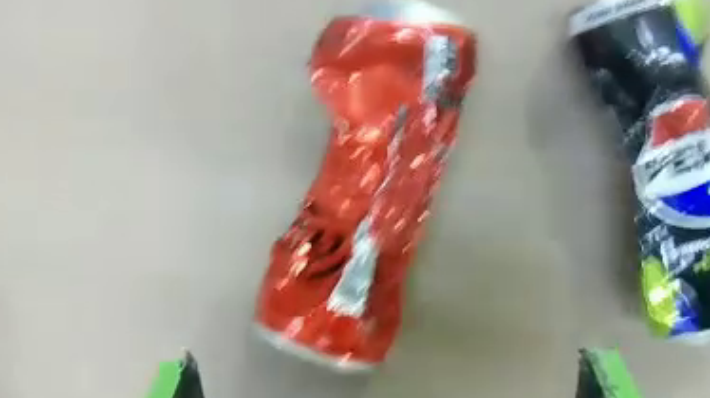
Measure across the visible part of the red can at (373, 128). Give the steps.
True span: about 12.5 cm
Edges: (306, 358), (412, 0)
Span in the image = sqrt((412 - 306)^2 + (358 - 0)^2) = 373 px
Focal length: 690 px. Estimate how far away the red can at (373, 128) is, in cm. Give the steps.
Distance = focal length * true span / span in the image = 690 * 12.5 / 373 = 23.1 cm
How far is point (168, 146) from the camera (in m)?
0.270
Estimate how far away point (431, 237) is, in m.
0.273
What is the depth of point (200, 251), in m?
0.271
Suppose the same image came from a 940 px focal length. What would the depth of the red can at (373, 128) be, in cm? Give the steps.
Distance = focal length * true span / span in the image = 940 * 12.5 / 373 = 31.5 cm
